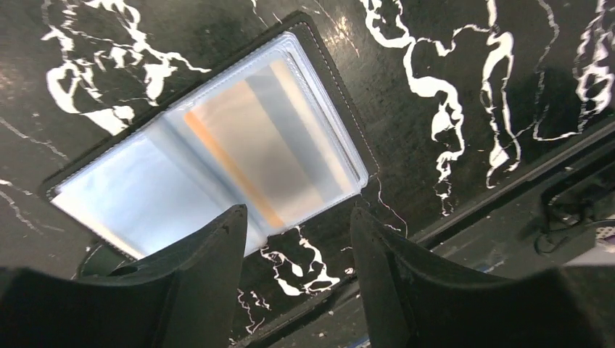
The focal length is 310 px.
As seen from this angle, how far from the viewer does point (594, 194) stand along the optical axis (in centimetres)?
26.1

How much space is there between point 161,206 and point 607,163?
0.33m

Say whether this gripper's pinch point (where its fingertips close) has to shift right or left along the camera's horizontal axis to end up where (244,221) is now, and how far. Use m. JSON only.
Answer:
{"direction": "left", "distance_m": 0.027}

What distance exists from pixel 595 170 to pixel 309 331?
0.27 metres

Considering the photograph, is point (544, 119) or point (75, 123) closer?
point (75, 123)

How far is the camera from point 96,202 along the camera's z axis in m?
0.16

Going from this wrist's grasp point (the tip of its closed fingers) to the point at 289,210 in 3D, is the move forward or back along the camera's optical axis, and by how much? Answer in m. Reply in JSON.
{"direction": "forward", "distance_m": 0.035}

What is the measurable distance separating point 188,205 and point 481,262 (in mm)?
256

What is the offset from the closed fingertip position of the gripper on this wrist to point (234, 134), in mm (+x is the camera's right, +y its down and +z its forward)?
(-31, -39, 5)

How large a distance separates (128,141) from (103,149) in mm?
16

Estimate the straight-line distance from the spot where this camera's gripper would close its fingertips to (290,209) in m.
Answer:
0.04

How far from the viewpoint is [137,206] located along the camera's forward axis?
16.4 cm

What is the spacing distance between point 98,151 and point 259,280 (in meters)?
0.13

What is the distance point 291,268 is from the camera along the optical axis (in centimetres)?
22.5

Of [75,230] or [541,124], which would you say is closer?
[75,230]

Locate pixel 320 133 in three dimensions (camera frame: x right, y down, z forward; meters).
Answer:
(0.010, -0.022, 0.163)

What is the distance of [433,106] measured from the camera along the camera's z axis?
0.19 metres

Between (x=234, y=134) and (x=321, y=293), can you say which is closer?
(x=234, y=134)

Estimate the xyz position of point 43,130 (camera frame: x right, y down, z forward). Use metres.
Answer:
(-0.119, -0.021, 0.142)

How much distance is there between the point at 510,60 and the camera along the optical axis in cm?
18.3

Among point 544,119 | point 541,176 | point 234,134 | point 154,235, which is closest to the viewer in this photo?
point 234,134

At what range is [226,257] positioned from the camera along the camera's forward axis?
0.379 feet

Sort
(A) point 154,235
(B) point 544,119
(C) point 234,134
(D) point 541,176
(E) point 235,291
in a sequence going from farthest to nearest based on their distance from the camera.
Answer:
1. (D) point 541,176
2. (B) point 544,119
3. (A) point 154,235
4. (C) point 234,134
5. (E) point 235,291

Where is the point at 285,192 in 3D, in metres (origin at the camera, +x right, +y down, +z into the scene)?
(-0.009, 0.009, 0.178)

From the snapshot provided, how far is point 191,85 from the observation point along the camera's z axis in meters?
0.15

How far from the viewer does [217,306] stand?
4.04 inches

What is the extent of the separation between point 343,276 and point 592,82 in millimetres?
218
